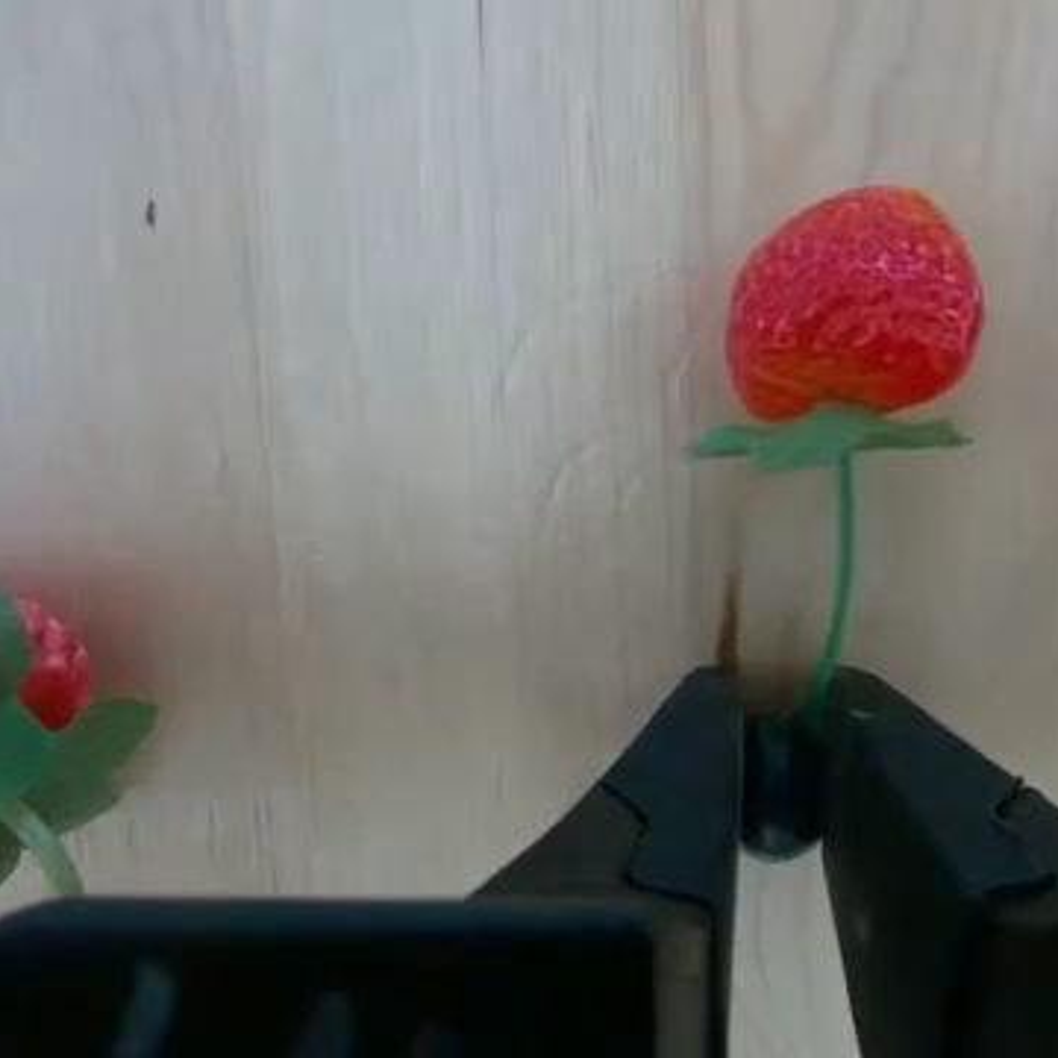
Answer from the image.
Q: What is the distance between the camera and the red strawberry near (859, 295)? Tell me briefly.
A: Approximately 3.3 in.
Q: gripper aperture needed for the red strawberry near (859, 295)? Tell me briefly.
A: Best guess: 0.9 in.
